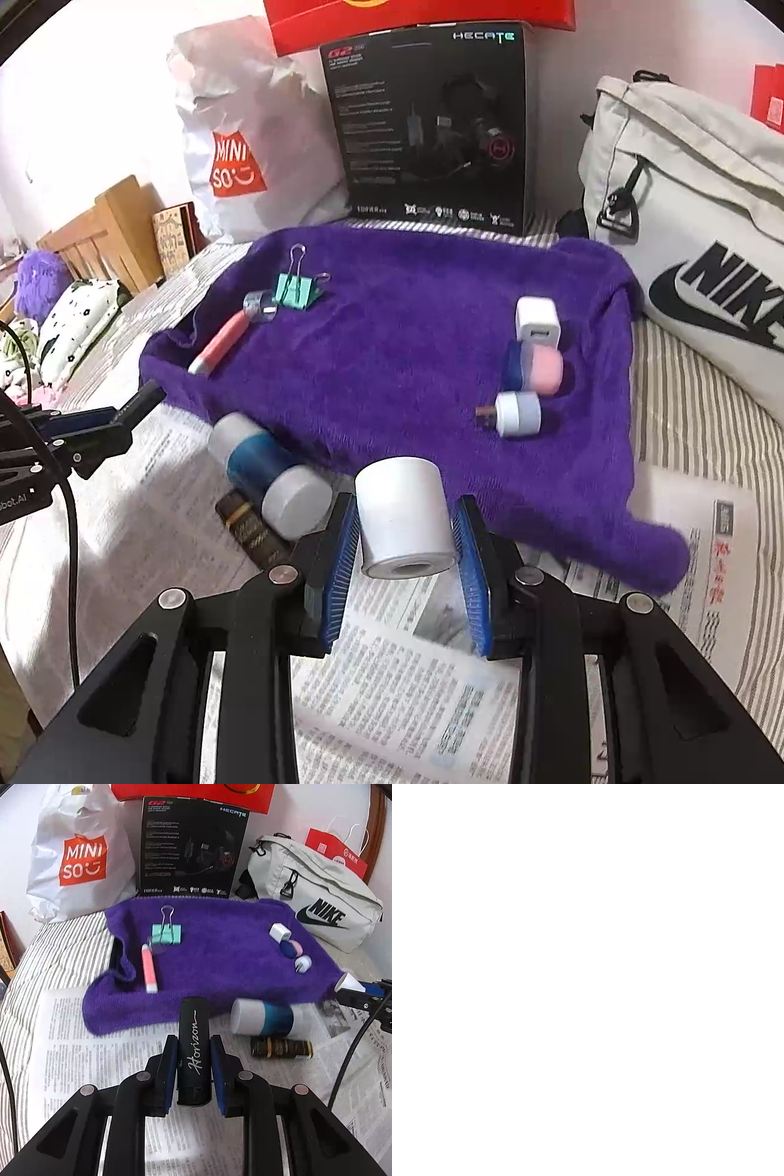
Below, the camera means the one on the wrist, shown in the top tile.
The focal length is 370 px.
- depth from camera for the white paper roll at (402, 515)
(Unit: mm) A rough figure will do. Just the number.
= 101
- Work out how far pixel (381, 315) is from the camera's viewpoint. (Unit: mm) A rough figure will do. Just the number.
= 286
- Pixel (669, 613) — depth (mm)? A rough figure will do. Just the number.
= 118
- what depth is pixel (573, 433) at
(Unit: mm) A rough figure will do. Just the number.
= 192
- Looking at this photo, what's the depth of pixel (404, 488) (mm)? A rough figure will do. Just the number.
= 107
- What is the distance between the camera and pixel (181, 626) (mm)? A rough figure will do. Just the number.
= 54
